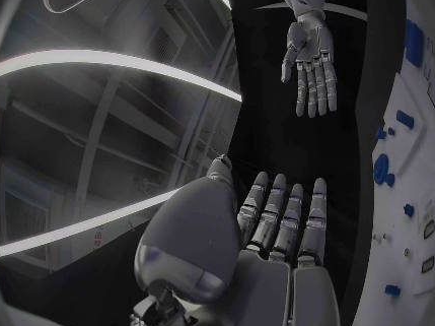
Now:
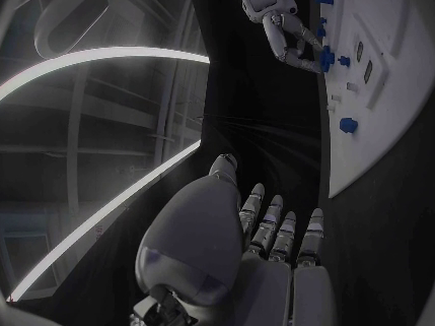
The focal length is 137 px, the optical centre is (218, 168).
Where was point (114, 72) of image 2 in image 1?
[147, 83]
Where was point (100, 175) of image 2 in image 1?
[114, 176]
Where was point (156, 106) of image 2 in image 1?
[182, 128]
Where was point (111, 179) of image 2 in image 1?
[123, 183]
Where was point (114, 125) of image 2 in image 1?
[137, 134]
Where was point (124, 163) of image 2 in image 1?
[139, 172]
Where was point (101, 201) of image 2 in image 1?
[109, 201]
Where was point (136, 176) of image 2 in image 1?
[148, 189]
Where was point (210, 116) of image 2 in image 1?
[233, 158]
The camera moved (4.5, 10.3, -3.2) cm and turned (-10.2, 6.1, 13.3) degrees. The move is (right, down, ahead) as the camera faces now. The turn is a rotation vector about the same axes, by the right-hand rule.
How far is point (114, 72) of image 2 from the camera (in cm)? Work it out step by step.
Same point in image 1: (147, 83)
Lens distortion: too large to triangulate
Estimated depth ≈ 153.0 cm
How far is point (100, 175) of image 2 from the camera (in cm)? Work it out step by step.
Same point in image 1: (114, 176)
Lens distortion: too large to triangulate
Estimated depth ≈ 166.5 cm
